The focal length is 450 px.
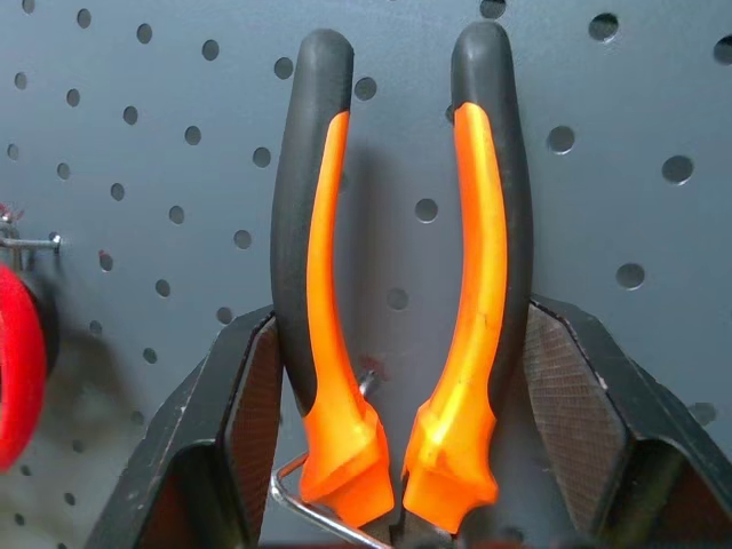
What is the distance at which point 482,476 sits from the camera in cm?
9.0

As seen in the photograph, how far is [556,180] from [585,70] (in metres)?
0.03

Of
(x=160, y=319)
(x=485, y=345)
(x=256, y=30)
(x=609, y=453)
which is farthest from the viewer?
(x=160, y=319)

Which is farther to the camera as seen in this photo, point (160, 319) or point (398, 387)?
point (160, 319)

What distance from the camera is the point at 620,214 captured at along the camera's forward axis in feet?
0.33

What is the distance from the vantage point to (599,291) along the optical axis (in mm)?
105

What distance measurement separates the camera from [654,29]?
95 mm

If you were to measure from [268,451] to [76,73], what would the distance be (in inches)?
5.36

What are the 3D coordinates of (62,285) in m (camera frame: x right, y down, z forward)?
(-0.104, 0.004, 0.156)

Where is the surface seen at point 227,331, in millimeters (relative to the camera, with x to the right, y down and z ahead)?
(-24, 10, 83)

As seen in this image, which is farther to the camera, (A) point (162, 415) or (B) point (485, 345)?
(B) point (485, 345)

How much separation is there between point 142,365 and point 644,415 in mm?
143

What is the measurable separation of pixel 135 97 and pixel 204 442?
0.12 metres

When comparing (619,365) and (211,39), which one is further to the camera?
(211,39)

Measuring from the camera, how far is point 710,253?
0.322ft

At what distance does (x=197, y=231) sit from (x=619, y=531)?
12.3 cm

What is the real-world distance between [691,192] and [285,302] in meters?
0.09

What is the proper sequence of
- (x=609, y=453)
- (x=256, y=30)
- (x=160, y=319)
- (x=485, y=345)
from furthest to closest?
(x=160, y=319)
(x=256, y=30)
(x=485, y=345)
(x=609, y=453)

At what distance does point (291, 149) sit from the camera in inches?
3.42

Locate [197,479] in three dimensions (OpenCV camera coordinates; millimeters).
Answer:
(-22, 28, 62)

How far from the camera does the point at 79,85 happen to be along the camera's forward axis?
0.467 ft

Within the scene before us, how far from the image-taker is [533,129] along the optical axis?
0.340 feet

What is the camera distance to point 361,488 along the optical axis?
0.09m
